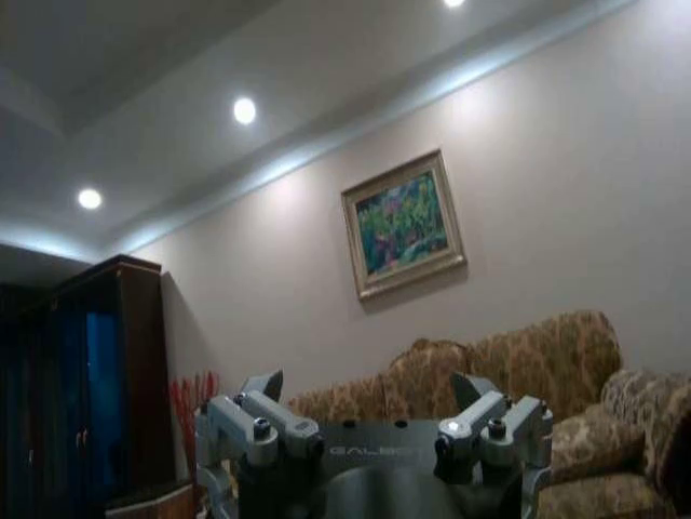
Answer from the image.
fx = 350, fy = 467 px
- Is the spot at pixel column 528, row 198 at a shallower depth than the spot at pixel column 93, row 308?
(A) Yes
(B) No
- A
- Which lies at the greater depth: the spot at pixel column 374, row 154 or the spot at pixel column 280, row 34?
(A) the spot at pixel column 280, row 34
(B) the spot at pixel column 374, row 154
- B
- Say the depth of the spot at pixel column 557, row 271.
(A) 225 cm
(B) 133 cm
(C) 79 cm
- A
